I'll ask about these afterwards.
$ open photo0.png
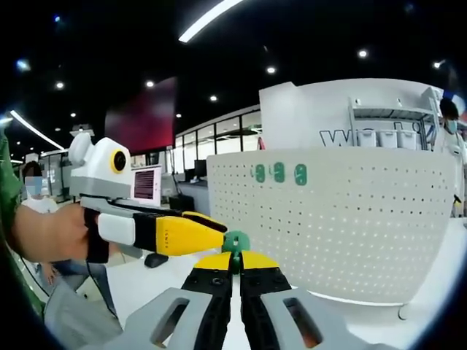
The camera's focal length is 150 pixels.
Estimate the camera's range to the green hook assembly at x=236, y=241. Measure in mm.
127 mm
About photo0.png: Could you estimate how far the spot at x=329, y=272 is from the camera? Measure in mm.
265 mm
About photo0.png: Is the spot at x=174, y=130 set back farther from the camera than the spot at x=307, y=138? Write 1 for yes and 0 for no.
0
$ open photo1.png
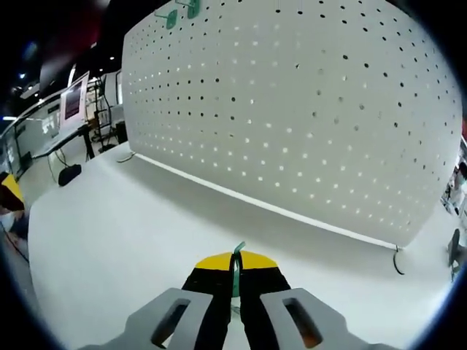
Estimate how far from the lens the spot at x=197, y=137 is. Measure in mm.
236 mm
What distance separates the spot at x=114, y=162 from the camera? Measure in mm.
340 mm
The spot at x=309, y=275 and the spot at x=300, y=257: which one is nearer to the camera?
the spot at x=309, y=275
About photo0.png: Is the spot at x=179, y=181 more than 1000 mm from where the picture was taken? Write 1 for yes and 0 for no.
1
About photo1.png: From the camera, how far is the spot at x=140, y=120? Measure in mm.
290 mm
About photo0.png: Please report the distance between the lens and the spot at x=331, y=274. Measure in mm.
260 mm
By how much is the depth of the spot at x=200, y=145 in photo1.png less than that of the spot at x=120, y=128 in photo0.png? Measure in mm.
407 mm
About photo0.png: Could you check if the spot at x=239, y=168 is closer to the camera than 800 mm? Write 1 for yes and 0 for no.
1
